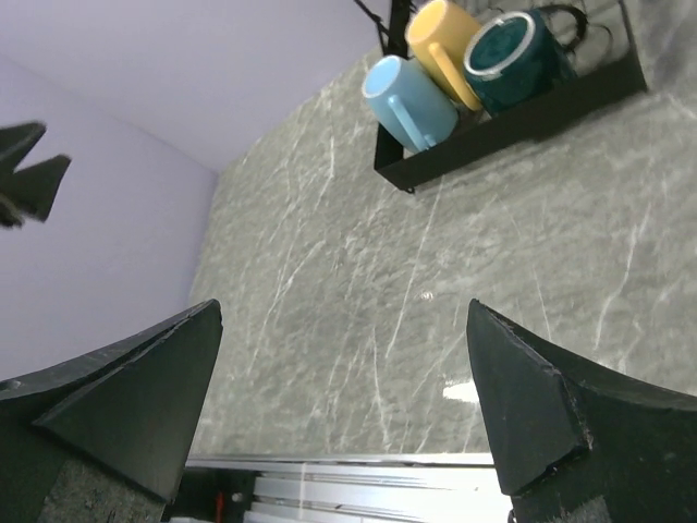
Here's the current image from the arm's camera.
> Depth estimate for the spot at pixel <298, 339>, please. Report lengths in millimetres.
632 millimetres
> distance the spot at pixel <619, 330> and the spot at pixel <271, 243>
Report lengths in millimetres.
597 millimetres
> Which has the lower depth value, the spot at pixel <677, 114> or the spot at pixel <258, 451>?
The spot at pixel <677, 114>
> distance from camera to the spot at pixel <619, 330> in millimetres?
342 millimetres
> nearer the camera? the spot at pixel <256, 171> or the spot at pixel <410, 173>
The spot at pixel <410, 173>
> Tell me if the spot at pixel <271, 243> is beyond 1700 millimetres from the camera.
No
